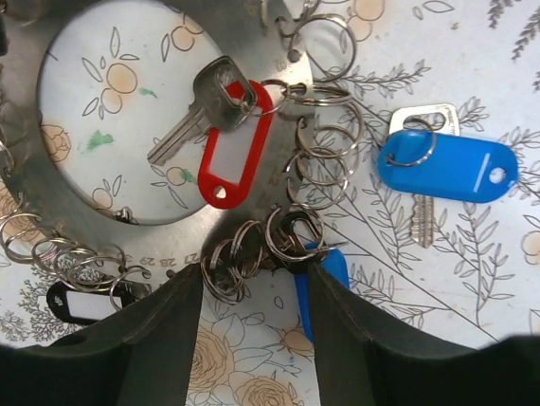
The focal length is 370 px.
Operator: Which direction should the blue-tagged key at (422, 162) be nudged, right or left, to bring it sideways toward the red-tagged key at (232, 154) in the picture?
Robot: left
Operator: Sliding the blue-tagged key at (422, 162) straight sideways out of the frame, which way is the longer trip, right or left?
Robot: left
